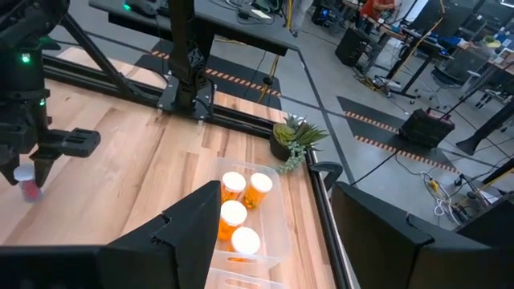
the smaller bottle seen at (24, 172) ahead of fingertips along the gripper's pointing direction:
23.5 cm
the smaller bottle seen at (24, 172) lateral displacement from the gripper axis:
33.9 cm left
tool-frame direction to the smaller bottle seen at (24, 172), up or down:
down
